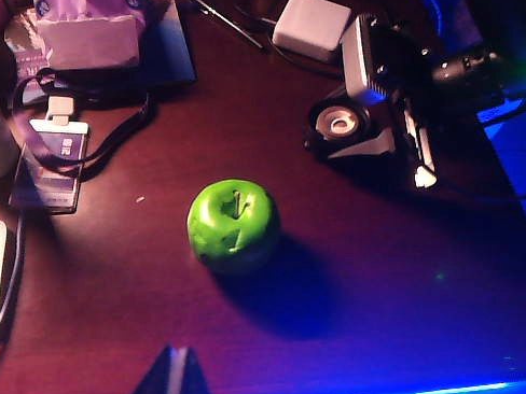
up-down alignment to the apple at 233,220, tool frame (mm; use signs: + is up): -157
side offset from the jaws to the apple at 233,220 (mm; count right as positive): +14
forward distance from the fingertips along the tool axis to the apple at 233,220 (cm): 26.0
